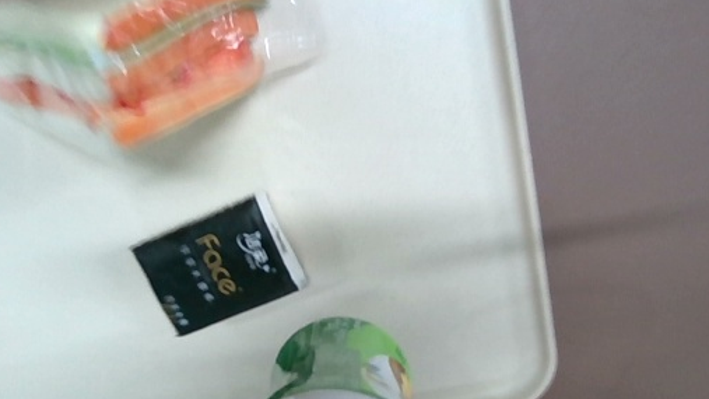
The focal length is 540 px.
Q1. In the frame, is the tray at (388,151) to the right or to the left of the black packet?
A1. right

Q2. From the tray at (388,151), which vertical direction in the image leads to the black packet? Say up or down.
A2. down

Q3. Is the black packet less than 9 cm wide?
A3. yes

